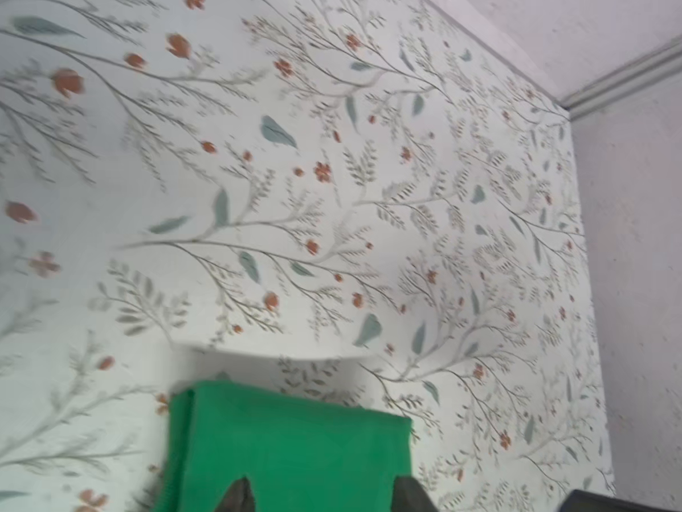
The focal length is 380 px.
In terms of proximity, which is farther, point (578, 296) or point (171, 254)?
point (578, 296)

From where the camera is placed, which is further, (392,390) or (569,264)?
(569,264)

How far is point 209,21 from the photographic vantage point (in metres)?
0.278

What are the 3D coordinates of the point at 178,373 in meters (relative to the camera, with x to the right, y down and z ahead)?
(-0.095, 0.065, 0.218)

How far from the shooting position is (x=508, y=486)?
0.383 m

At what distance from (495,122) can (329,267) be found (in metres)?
0.332

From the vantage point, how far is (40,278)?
0.189 m

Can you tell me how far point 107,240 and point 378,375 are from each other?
211 mm

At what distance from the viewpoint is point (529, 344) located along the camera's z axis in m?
0.454

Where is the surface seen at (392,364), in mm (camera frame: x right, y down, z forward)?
(42, 86, 319)

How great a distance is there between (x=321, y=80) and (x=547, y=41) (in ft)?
1.393

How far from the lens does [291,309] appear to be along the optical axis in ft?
0.890

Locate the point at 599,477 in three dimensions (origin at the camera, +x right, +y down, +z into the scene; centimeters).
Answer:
(34.4, 27.7, 50.2)

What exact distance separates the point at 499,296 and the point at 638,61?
45.4 centimetres

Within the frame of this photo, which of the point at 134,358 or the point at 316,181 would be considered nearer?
the point at 134,358

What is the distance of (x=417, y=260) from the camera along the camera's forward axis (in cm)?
36.2

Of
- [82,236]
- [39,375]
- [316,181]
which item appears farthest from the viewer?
[316,181]

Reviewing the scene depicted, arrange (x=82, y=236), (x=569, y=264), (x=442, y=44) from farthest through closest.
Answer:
(x=569, y=264)
(x=442, y=44)
(x=82, y=236)

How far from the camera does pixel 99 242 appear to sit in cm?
20.8

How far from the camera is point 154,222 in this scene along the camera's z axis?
227 millimetres

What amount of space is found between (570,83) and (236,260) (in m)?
0.660

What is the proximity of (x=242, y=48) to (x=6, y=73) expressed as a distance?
5.72 inches

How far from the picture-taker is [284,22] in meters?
0.319
